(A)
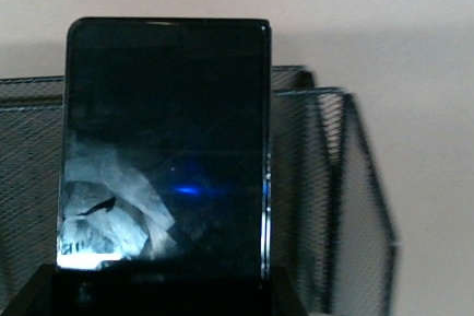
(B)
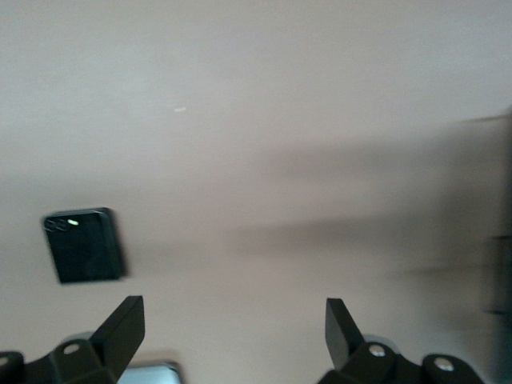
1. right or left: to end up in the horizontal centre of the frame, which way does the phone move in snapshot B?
right
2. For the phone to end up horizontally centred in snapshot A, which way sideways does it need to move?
right
